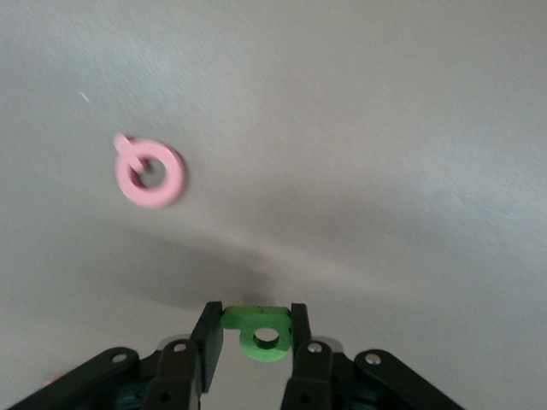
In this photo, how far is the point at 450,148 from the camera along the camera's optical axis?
167 mm

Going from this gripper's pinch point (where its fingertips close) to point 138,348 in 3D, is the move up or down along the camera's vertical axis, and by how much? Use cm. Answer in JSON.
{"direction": "down", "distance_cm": 1.9}

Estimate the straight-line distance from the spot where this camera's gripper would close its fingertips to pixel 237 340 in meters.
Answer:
0.030

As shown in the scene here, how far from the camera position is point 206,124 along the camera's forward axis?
16.6cm

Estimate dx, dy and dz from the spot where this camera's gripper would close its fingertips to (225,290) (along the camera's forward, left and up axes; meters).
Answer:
(0.019, 0.018, 0.017)

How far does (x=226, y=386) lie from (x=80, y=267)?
10.7 cm

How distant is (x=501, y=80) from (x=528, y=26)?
0.084ft

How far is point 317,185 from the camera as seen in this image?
171mm

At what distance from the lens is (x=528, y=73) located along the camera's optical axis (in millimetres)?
160

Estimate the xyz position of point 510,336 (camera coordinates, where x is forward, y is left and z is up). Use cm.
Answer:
(18.6, -13.3, -7.2)

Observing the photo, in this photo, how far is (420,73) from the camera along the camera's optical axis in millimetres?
161

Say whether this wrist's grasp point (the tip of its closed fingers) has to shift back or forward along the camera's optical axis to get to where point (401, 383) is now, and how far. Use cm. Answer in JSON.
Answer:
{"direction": "back", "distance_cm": 6.7}

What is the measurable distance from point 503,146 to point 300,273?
123 millimetres

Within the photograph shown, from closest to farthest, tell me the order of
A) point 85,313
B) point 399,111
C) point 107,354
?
point 107,354, point 399,111, point 85,313

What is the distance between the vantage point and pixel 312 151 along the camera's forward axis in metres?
0.168

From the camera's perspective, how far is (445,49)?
0.520 feet

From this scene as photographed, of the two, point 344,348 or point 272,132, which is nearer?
point 272,132

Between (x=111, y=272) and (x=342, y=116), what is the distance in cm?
14.9

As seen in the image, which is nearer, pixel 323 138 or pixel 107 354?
pixel 107 354

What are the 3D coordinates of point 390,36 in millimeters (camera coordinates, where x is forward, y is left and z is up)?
(158, -55, 83)

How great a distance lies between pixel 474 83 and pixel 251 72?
0.360 ft

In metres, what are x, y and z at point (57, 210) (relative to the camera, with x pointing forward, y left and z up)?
(0.176, 0.117, -0.001)

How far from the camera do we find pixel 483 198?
172 mm

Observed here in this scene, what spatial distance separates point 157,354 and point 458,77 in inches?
7.18

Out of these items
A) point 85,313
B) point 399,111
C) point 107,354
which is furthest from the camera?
point 85,313

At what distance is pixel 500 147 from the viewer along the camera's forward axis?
0.547ft
